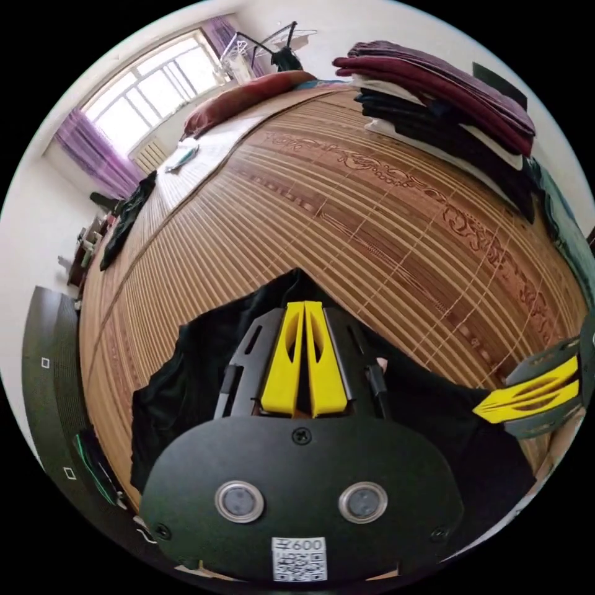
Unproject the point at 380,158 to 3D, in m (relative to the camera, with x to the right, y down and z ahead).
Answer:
(0.147, -0.271, 0.239)

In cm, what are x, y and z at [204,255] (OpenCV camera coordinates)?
(-19.6, -9.9, 31.8)

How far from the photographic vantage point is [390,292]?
0.20 m

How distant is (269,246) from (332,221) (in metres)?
0.11

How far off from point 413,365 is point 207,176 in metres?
0.67

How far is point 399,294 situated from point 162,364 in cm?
44.4

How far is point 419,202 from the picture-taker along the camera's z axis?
0.669 feet

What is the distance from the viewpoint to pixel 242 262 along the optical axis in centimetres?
28.5

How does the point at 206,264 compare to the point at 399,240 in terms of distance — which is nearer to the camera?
the point at 399,240

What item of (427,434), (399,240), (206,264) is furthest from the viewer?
(206,264)

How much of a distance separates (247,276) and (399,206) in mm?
261

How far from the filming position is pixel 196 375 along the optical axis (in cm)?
25.3

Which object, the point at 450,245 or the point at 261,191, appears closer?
the point at 450,245

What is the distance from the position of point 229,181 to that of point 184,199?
190mm

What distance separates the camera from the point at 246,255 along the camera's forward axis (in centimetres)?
28.6

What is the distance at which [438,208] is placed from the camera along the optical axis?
0.19 m

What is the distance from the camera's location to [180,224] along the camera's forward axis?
38.6cm

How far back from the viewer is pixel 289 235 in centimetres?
26.7

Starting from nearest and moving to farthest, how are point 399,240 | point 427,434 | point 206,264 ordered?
point 427,434 → point 399,240 → point 206,264

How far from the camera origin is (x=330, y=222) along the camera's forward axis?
0.25 metres

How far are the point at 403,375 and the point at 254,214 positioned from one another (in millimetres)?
352

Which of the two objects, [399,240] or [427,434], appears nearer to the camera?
[427,434]

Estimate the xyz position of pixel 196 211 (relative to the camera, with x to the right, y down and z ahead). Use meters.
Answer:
(-0.276, -0.246, 0.378)
